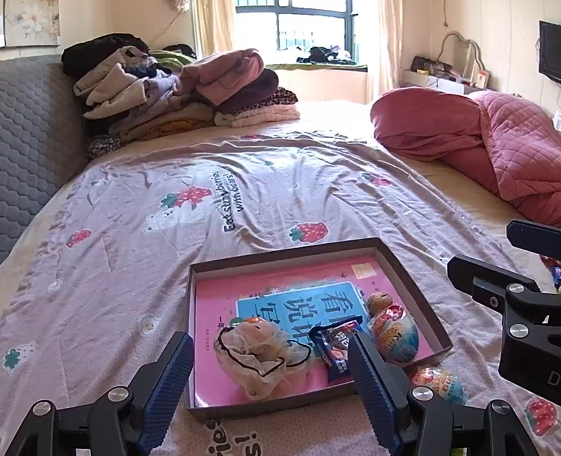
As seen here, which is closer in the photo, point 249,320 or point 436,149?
point 249,320

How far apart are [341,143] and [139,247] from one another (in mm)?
661

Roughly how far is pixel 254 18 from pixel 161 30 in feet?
3.543

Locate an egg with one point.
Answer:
(394, 332)

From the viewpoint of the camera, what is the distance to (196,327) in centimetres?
34.1

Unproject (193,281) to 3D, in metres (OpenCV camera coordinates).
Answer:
(-0.125, 0.075, 0.390)

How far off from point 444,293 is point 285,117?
1.050 m

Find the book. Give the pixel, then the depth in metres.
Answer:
[278,302], 0.377 metres

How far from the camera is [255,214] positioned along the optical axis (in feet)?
1.822

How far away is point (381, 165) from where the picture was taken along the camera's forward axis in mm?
734

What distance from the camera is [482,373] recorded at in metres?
0.253

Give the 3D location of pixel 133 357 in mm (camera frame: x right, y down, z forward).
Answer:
(-183, 156, 294)

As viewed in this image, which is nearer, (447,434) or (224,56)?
(447,434)

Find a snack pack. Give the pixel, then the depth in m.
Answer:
(336, 343), 0.289 m

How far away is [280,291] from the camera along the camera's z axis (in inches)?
15.44

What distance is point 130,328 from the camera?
330 millimetres

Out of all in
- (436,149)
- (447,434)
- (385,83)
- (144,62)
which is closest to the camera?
(447,434)

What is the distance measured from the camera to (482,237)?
1.587 ft

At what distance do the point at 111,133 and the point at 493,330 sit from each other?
1.436 m

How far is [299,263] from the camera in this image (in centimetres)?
43.4

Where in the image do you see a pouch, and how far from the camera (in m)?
(260, 357), 0.256 m
